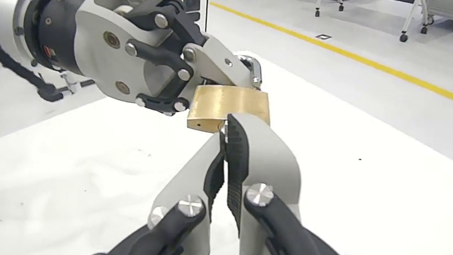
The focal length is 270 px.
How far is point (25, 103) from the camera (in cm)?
204.6
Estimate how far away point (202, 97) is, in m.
0.15
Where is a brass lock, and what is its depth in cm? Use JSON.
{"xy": [214, 102], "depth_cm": 15.0}
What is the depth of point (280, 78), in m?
0.55
